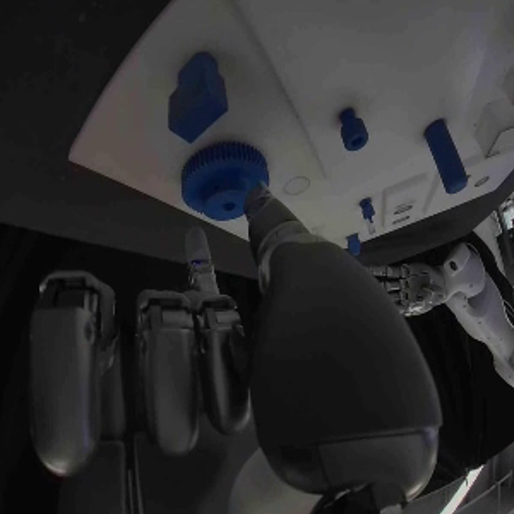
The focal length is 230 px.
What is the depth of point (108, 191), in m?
0.145
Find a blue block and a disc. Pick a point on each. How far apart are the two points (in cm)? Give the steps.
Blue block: pixel (197, 95), depth ~ 7.1 cm
Disc: pixel (225, 177), depth ~ 13.3 cm
Gap in the image plane ~ 0.6 cm
Depth gap = 13.3 - 7.1 = 6.2 cm
Total distance = sqrt(gap in the image plane**2 + depth gap**2) = sqrt(0.6**2 + 6.2**2) = 6.2 cm
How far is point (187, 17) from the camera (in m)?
0.063
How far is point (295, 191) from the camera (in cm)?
19.1
